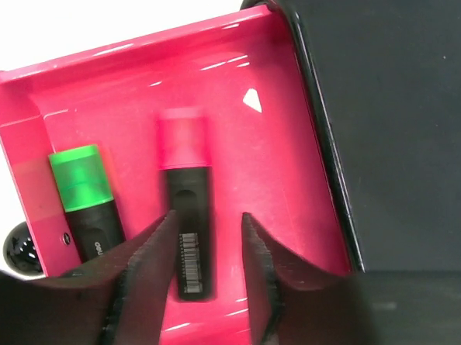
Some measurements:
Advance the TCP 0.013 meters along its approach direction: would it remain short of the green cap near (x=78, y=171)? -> Yes
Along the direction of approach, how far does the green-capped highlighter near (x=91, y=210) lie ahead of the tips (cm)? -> Still 1.0 centimeters.
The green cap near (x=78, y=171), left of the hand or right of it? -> It's left for the green cap near (x=78, y=171).
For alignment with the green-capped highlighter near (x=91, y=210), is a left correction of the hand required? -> Yes
